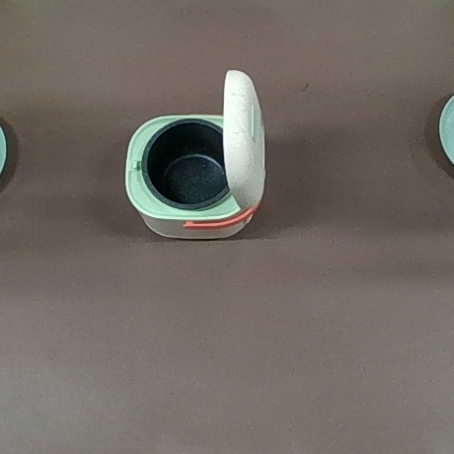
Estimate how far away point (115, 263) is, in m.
1.087
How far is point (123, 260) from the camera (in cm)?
108.9
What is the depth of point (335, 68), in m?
1.204
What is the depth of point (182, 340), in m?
1.043
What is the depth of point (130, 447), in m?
0.986
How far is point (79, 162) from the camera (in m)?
1.153
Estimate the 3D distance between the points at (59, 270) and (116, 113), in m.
0.300
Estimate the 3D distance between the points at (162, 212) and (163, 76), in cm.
35.1
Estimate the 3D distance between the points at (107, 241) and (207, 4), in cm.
49.2
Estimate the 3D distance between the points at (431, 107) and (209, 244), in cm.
46.9
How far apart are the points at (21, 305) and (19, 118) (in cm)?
33.9
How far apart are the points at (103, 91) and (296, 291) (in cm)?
50.6
